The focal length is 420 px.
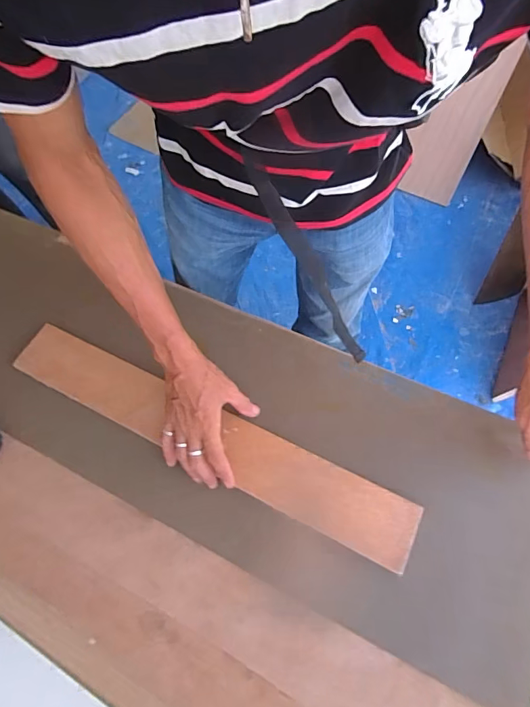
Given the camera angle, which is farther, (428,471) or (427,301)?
(427,301)

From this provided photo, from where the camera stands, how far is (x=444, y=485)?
0.552m

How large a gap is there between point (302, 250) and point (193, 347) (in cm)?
17.3

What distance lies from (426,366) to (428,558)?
0.829 meters

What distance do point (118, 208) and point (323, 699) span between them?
560 mm

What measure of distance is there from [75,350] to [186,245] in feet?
0.758

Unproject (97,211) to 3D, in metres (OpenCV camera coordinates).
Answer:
(-0.164, -0.141, 0.414)

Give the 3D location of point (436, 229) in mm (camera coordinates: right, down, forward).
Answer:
(611, -449, 1462)

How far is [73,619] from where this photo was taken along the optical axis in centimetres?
53.2

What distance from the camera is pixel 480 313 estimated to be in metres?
1.321

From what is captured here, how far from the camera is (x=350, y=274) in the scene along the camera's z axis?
2.095ft

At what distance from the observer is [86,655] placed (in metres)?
0.518

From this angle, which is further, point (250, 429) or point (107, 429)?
point (107, 429)

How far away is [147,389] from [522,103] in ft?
5.381

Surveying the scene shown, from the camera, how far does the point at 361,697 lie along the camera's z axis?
477 millimetres

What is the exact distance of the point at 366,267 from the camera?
63.4cm

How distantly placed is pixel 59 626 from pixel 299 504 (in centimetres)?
31.2

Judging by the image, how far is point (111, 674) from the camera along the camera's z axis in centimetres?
50.9

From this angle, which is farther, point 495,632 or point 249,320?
point 249,320

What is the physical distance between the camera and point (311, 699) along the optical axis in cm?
48.0

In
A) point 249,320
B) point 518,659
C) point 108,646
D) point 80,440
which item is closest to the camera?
point 518,659

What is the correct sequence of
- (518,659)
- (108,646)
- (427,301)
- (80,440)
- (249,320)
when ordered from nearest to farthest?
1. (518,659)
2. (108,646)
3. (249,320)
4. (80,440)
5. (427,301)

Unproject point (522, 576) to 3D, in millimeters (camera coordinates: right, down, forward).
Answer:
(300, 255, 501)
